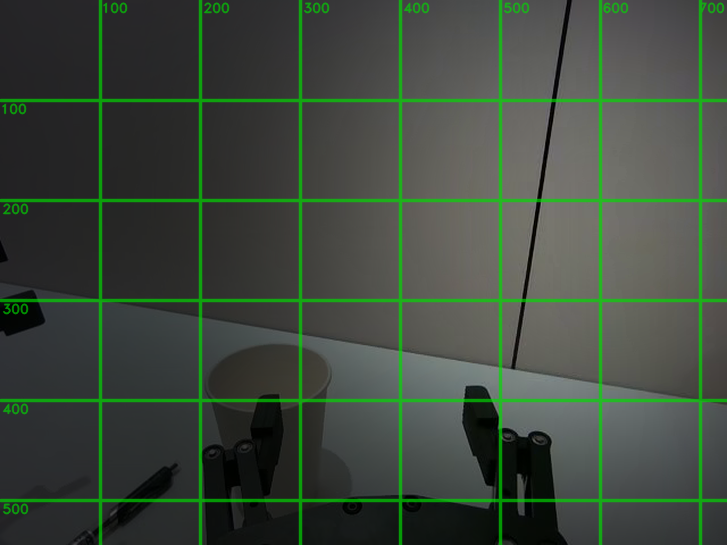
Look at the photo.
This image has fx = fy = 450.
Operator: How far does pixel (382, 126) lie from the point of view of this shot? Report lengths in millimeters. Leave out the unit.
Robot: 481
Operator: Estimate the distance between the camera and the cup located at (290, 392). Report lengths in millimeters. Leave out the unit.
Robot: 358
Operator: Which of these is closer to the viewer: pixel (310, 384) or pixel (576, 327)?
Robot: pixel (310, 384)
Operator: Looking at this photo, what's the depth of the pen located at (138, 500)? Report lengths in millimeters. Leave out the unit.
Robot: 340
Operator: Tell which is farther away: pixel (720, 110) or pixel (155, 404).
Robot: pixel (155, 404)
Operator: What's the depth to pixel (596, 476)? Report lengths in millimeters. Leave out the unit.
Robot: 383
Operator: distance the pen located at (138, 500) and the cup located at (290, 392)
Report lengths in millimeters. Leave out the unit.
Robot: 140
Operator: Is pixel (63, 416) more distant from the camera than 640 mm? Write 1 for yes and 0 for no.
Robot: 0
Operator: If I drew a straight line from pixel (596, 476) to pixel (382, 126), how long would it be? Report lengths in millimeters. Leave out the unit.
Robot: 392
